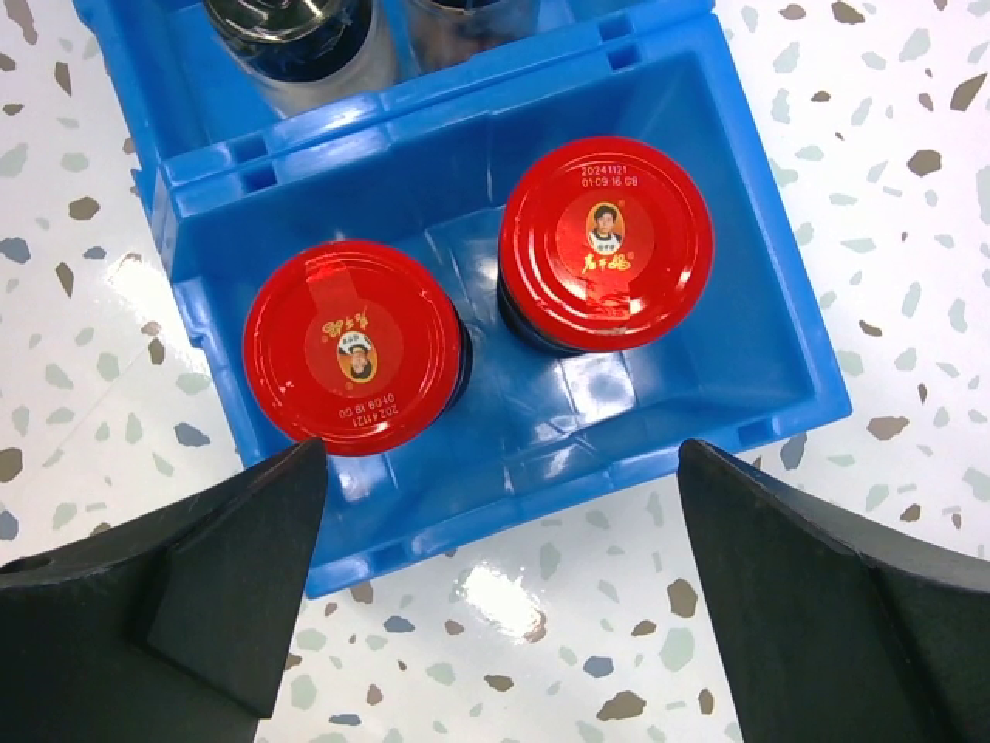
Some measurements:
### Determine the axial distance between the fingertips and the red cap at (607, 228). Give it in centimeters. Round it. Don't use digits.
seven centimetres

### Under 7 centimetres from my fingertips to the silver-lidded jar at (314, 53)?
no

### I need to center on the red cap at (607, 228). Shift left or right?
right

